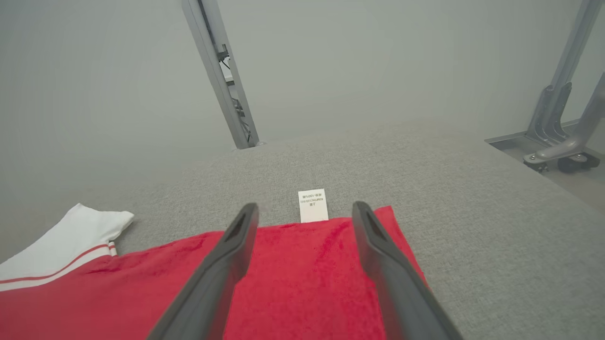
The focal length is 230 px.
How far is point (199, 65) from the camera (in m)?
0.546
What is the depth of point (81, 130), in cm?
57.9
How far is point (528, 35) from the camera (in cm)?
59.4
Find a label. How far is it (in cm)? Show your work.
Pixel: (313, 205)
Opposite edges: (311, 190), (314, 221)
Size in the image = √((314 - 311)² + (221 - 190)²) = 31 px
Real size ≈ 2.8 cm
Depth = focal length · real size / size in the image = 230 · 2.8 / 31 = 20.8 cm
